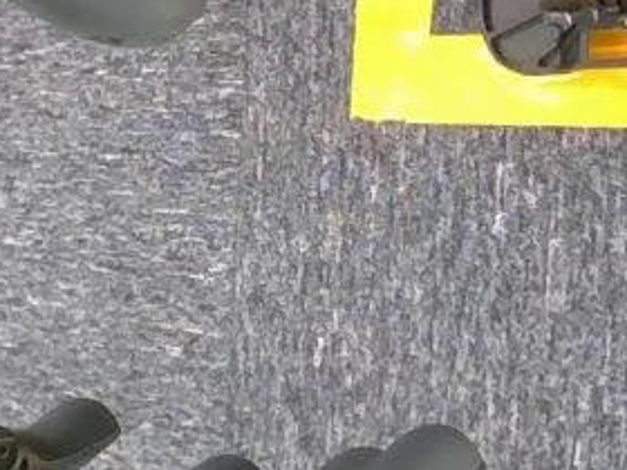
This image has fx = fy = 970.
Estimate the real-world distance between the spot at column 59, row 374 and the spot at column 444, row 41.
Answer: 480 mm
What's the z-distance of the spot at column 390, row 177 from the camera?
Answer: 716 mm
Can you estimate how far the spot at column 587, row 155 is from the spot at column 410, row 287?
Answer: 155 mm
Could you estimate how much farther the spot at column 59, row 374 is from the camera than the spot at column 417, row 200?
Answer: 199 mm
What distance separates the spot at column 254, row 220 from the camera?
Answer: 782 mm
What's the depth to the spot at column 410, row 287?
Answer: 708 mm
